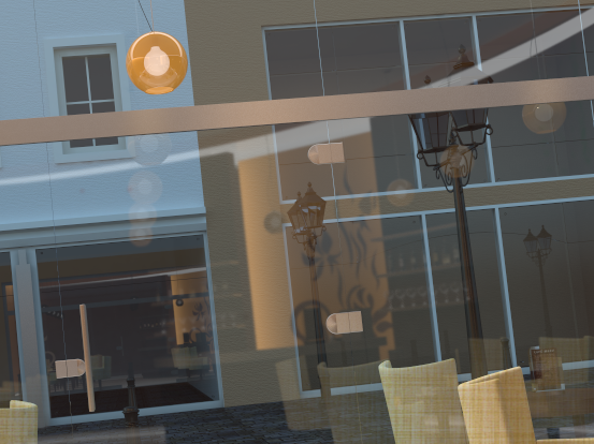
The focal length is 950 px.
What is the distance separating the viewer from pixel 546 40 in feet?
19.7

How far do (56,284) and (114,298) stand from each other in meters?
0.34

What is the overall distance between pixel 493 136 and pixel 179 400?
96.1 inches

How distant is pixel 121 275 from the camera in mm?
5365

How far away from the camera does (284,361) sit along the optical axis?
17.9 ft

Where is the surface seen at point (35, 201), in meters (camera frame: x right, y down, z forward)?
(-1.48, -0.12, 5.34)

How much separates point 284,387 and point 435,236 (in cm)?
127

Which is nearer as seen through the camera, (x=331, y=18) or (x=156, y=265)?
(x=156, y=265)

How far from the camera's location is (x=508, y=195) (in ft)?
19.1

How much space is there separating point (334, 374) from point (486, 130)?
5.68ft

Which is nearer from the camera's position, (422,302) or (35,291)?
(35,291)

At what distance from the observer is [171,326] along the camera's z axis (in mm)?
5377

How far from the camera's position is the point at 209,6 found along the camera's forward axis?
565 centimetres

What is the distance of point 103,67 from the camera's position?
5500 mm

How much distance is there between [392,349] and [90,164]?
2050 mm

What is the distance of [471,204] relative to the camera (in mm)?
5779

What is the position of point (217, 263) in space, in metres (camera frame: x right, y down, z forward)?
(-0.46, 0.24, 5.47)

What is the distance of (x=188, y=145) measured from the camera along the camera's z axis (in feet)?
18.1

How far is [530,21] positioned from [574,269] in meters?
1.53

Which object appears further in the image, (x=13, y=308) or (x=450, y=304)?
(x=450, y=304)

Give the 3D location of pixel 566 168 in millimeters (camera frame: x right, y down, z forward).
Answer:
(1618, -315, 5911)
